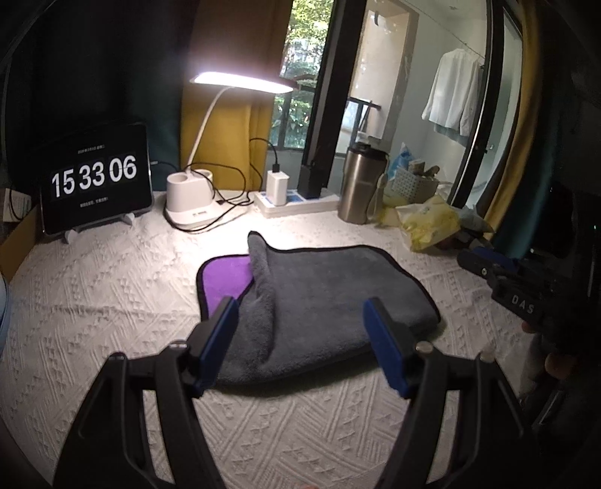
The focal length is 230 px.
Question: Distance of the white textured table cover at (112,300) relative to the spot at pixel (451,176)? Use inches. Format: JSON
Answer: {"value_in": 99.7}

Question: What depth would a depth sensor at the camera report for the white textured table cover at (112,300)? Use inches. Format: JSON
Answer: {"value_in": 8.4}

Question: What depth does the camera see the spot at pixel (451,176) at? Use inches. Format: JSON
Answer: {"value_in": 73.7}

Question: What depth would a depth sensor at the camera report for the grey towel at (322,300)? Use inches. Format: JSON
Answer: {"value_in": 11.0}

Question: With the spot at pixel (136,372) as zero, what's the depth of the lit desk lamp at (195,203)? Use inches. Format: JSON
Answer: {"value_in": 13.3}

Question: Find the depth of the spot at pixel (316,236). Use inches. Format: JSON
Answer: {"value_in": 16.7}

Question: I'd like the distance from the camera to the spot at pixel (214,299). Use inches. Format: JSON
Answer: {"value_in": 10.1}

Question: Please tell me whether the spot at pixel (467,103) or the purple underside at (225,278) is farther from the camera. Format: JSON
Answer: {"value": "spot at pixel (467,103)"}

